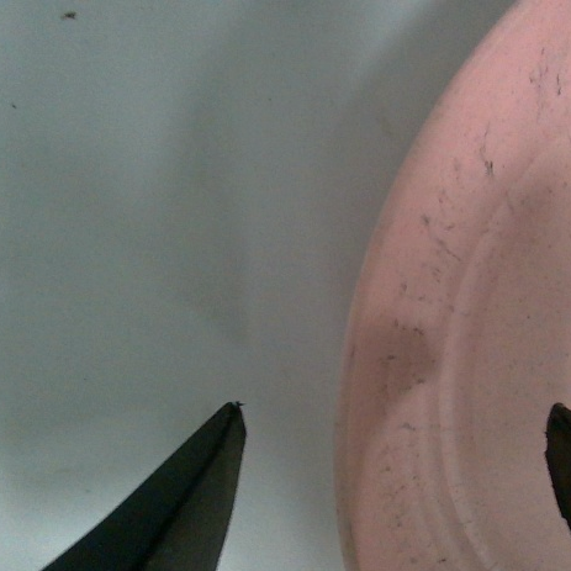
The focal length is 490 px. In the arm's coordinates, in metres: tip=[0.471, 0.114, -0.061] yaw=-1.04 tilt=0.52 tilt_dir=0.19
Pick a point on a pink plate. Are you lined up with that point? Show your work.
Pink plate: pixel (550, 264)
Spot straight below the gripper: (371, 396)
Offset right in the image ≈ 0.044 m
Offset up in the image ≈ 0.031 m
Image right, in the arm's axes = (cos(yaw), sin(yaw)) = (cos(-1.04), sin(-1.04)) = (0.506, -0.862)
Image up, in the arm's axes = (-sin(yaw), cos(yaw)) = (0.862, 0.506)
Move = offset right × image right + offset up × image up = 0.044 × (0.506, -0.862) + 0.031 × (0.862, 0.506) = (0.049, -0.022) m
Goal = tip + move = (0.471, 0.114) + (0.049, -0.022) = (0.520, 0.092) m
Length of the move = √(0.049² + (-0.022)²) = 0.054 m
Lined up (within 0.02 m)? 0.054 ≥ 0.02, so no
